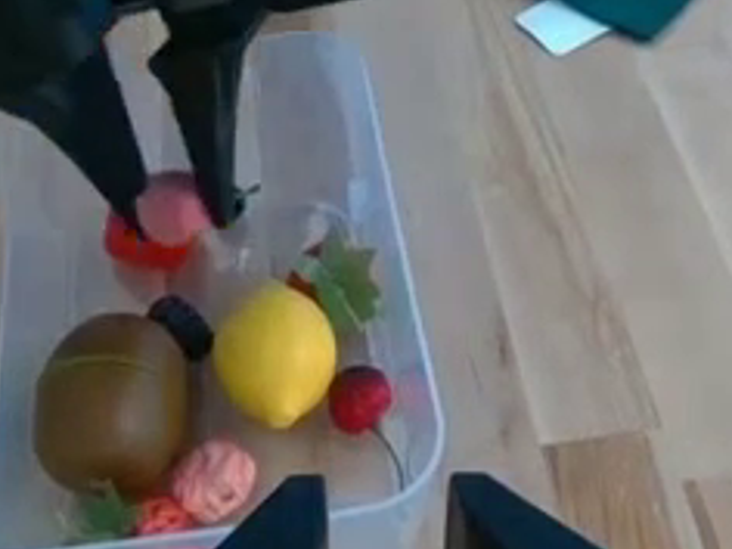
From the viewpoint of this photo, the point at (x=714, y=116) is 46.9 centimetres away.
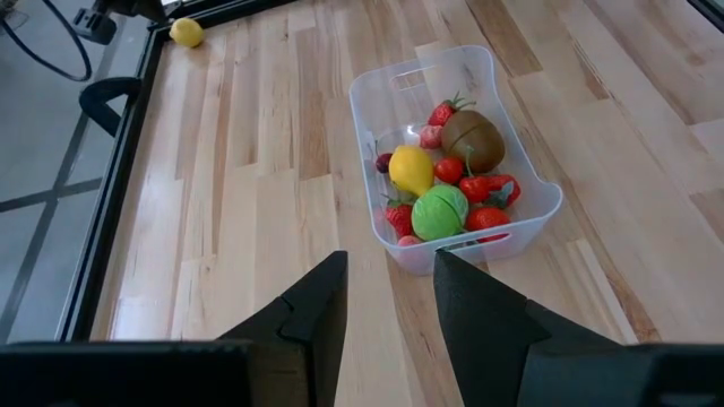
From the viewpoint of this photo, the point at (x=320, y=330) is 6.5 centimetres away.
